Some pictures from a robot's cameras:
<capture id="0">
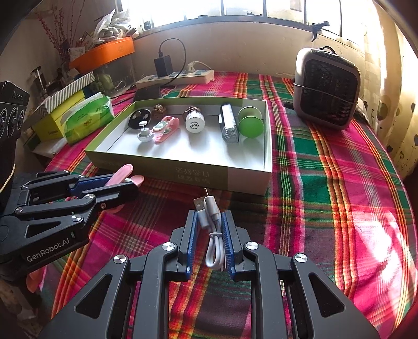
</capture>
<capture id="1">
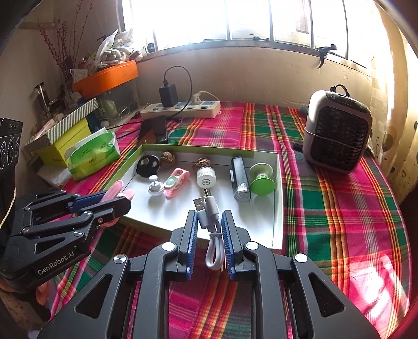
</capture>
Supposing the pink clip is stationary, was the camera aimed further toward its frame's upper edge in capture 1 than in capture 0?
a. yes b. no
a.
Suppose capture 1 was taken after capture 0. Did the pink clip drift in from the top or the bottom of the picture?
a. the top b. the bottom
a.
